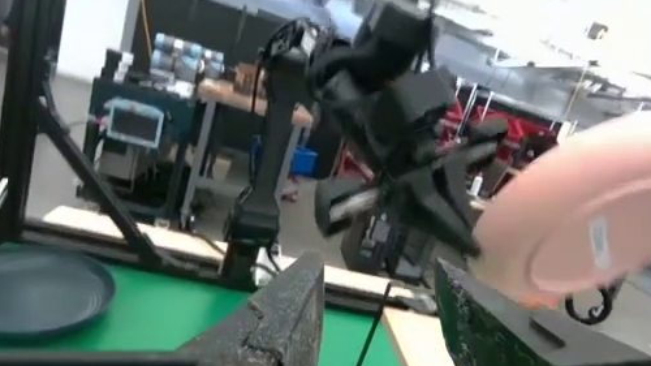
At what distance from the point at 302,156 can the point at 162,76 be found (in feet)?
4.783

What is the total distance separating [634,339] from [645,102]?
2.759 metres

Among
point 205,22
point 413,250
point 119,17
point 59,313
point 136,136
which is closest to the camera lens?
point 59,313

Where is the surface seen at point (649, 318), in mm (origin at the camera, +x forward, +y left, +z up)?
(3571, -2829, -1184)

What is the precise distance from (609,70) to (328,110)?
5.162 meters

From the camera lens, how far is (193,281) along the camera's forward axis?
678 mm

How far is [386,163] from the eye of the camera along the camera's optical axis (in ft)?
1.106

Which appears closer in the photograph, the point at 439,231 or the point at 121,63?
the point at 439,231

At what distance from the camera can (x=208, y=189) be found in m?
2.817

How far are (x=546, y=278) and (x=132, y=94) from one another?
2467mm

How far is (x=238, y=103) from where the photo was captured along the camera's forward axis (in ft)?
8.094

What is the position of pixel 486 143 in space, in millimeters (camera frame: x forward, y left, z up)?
(367, -141, 34)

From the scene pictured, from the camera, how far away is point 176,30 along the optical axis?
3.597 m

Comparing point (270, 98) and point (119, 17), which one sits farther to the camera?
point (119, 17)

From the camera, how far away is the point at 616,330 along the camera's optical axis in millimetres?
3117

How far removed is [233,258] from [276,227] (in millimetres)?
90

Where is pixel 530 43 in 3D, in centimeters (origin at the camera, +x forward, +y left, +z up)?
(436.9, -214.5, 145.5)

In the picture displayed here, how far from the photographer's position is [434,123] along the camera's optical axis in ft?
1.089

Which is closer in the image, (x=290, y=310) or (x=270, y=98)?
(x=290, y=310)

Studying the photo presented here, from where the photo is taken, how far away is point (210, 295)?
65.6 centimetres

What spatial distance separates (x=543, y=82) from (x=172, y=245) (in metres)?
4.727

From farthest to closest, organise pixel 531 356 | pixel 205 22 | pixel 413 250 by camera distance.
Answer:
pixel 205 22 → pixel 413 250 → pixel 531 356

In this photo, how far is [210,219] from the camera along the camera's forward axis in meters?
2.798
